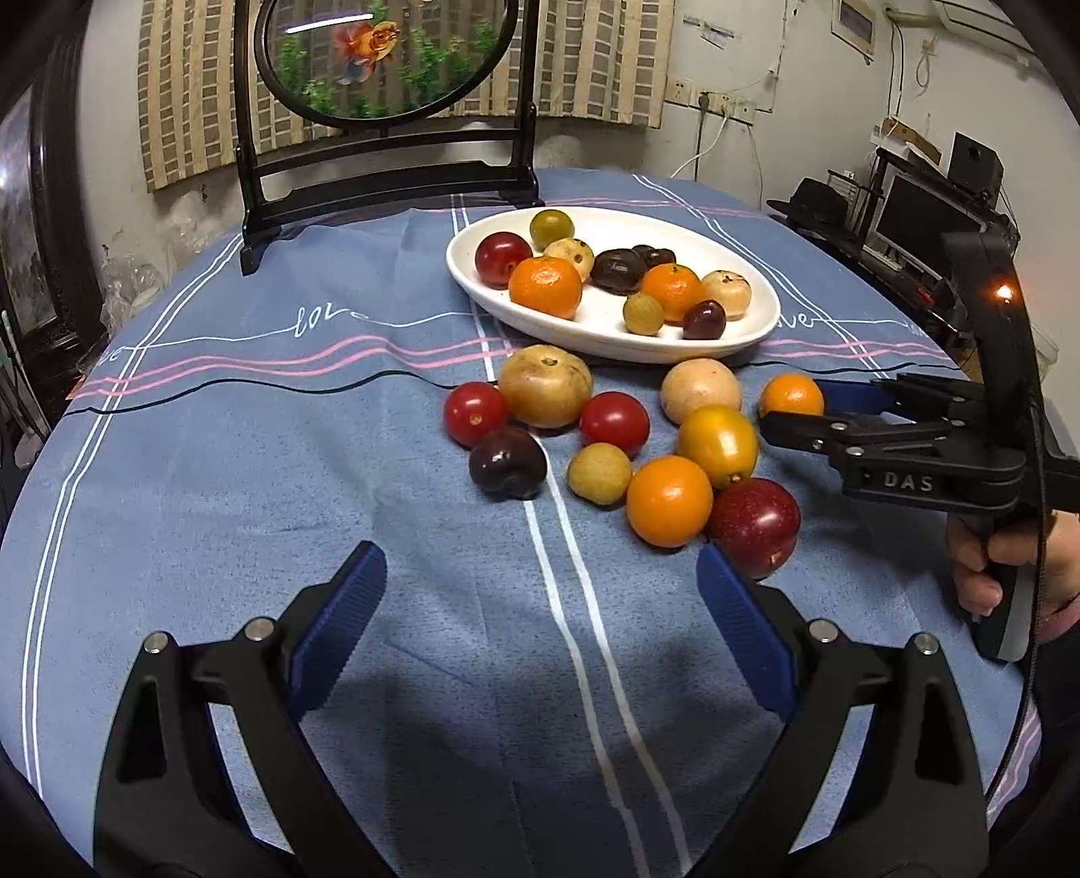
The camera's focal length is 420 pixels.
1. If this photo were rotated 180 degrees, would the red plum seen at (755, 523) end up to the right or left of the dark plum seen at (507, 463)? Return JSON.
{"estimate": "left"}
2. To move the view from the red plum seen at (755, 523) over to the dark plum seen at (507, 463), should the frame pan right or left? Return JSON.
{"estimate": "left"}
